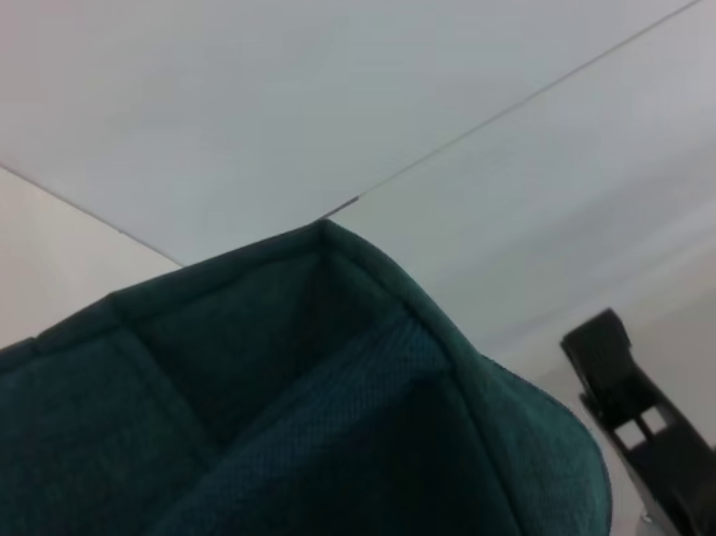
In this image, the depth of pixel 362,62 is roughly 51.6 cm.
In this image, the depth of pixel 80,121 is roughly 46.6 cm.
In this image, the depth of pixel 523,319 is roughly 118.6 cm.
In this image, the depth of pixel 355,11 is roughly 47.4 cm.
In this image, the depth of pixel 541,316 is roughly 121.2 cm.
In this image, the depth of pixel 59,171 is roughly 49.9 cm.
